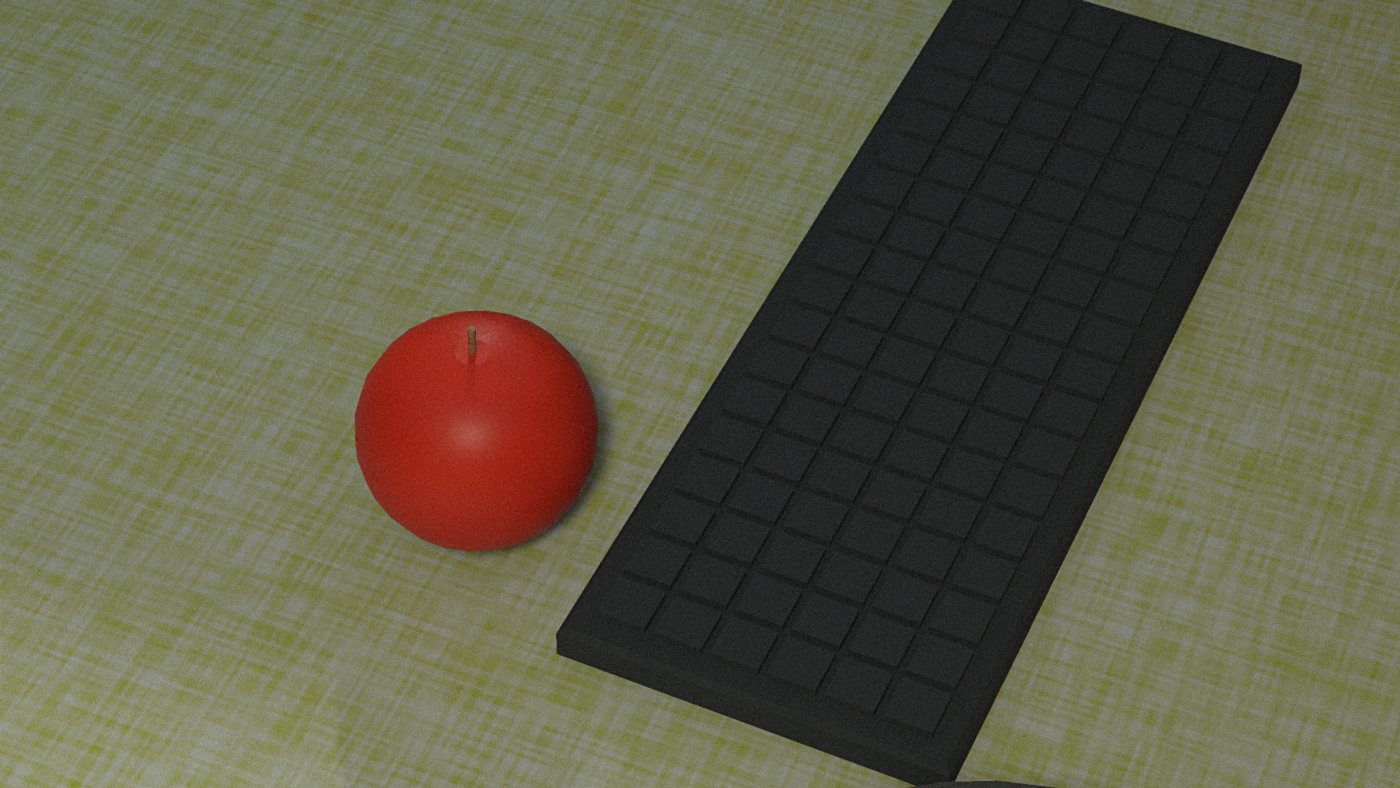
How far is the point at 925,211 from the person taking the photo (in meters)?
1.111

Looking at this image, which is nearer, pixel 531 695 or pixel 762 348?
pixel 531 695

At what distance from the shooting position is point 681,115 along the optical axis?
1.170 meters

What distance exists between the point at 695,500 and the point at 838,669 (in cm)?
8.3

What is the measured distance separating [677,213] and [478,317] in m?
0.152

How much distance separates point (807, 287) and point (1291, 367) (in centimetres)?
16.7

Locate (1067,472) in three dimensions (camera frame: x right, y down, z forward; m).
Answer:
(0.119, 0.025, 1.032)

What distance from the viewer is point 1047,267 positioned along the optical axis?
1096mm

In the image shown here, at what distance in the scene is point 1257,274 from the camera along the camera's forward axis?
111.7cm

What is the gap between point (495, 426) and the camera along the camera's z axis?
0.975 meters

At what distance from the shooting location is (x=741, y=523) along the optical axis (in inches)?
39.80

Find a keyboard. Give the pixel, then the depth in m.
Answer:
(936, 385), 1.054 m

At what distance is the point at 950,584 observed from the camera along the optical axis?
39.32 inches

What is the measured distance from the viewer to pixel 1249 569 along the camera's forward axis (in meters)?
1.023

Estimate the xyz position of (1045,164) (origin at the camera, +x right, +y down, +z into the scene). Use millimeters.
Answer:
(122, -81, 1134)

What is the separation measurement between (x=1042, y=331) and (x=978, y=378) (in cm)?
3.2

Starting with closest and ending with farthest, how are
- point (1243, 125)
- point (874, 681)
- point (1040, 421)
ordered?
point (874, 681) < point (1040, 421) < point (1243, 125)

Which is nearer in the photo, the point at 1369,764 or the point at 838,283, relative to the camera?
the point at 1369,764
